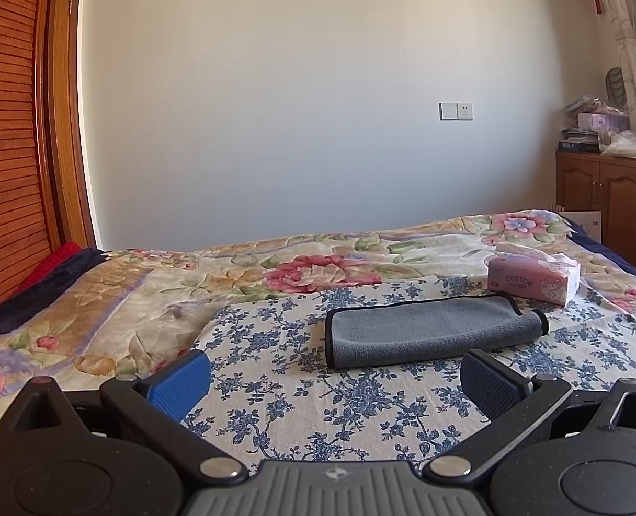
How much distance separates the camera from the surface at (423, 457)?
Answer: 0.298 m
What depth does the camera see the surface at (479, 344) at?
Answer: 0.448 m
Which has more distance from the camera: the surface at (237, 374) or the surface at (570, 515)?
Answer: the surface at (237, 374)
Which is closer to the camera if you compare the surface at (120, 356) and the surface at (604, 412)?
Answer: the surface at (604, 412)
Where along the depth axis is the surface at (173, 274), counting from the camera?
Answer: 0.933 m
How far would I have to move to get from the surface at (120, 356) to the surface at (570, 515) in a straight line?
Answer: 0.650 m
